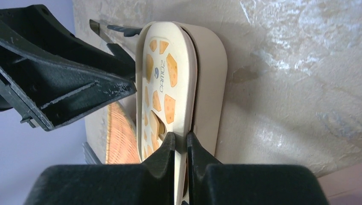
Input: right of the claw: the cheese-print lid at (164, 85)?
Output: nope
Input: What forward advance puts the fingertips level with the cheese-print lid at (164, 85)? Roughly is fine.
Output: about 4cm
